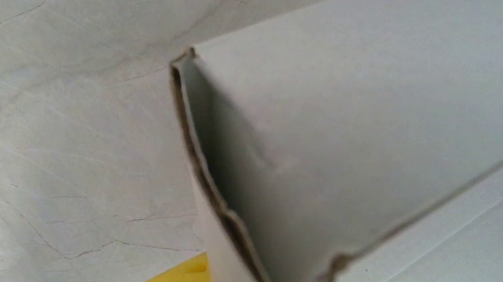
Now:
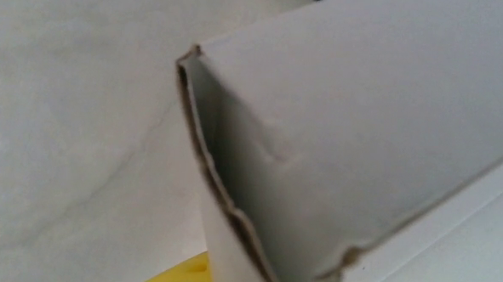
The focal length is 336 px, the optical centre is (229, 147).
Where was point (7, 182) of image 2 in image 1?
[91, 5]
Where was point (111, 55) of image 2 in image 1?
out of view
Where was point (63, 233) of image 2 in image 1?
[139, 72]
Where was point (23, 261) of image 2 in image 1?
[97, 91]
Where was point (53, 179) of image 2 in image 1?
[137, 12]
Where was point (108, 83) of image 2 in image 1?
out of view
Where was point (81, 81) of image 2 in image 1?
out of view
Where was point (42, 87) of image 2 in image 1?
out of view
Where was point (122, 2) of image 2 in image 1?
out of view
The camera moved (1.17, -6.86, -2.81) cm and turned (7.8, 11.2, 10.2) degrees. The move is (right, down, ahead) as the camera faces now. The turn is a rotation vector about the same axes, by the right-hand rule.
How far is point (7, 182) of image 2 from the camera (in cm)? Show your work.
Match in image 1: (91, 5)
Lens distortion: small
Without the rotation = (91, 5) rotated by (-7.8, -11.2, -10.2) degrees = (-6, 77)
Shift in y = 77 - 182 = -105 px
Pixels from centre = 77 - 147 = -70 px
Depth = (focal length * move down - pixels from centre * move ahead) / shift = (336 * (-6.86) - (-70) * (-2.81)) / (-105) = (-2304.96 - 196.7) / (-105) = -2501.66 / (-105) = 23.8 cm
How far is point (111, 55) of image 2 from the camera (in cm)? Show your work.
Match in image 1: out of view, so can't triangulate
Estimated depth ≈ 26.6 cm
